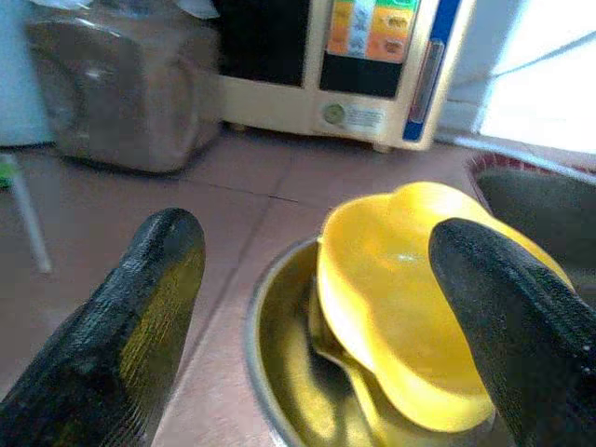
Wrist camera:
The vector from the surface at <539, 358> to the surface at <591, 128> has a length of 0.555 m.
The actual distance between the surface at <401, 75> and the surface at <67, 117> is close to 0.269 m.
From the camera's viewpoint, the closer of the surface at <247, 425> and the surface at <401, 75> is the surface at <247, 425>.
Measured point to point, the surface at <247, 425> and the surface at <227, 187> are 0.191 m apart.
